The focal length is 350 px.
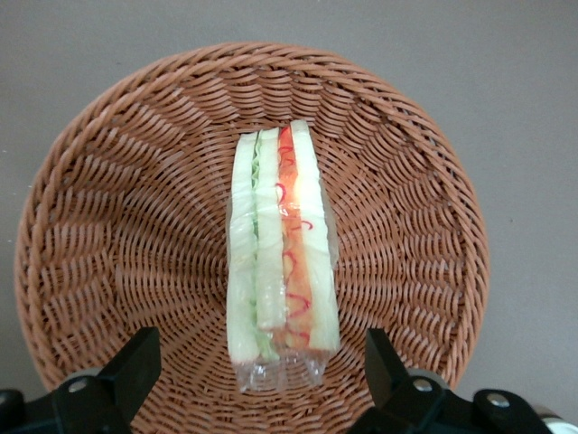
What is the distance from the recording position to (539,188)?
0.279 metres

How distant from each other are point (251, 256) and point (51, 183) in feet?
0.436

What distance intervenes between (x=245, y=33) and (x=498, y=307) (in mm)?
294

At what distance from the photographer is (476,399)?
0.320 ft

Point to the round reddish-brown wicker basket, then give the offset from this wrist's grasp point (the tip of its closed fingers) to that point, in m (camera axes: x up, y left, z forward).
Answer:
(108, 227), offset (0.048, 0.117, 0.084)

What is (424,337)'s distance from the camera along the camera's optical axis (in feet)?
0.811

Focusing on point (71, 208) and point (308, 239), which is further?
point (71, 208)

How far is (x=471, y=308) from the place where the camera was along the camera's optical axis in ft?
0.730

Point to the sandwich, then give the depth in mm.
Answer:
[281, 254], 160 mm

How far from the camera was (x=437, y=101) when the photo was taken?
265 millimetres

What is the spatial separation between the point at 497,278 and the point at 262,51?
0.820 feet

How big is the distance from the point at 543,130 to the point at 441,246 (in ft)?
0.446

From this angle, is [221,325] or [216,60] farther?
[221,325]

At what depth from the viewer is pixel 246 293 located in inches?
5.97

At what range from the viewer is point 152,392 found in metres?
0.255

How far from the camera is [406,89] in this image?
263 mm

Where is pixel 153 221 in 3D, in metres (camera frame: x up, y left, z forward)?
(0.000, 0.099, 0.251)

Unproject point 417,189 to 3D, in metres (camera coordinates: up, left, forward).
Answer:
(0.022, -0.085, 0.234)

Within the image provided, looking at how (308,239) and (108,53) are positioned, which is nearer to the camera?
(308,239)
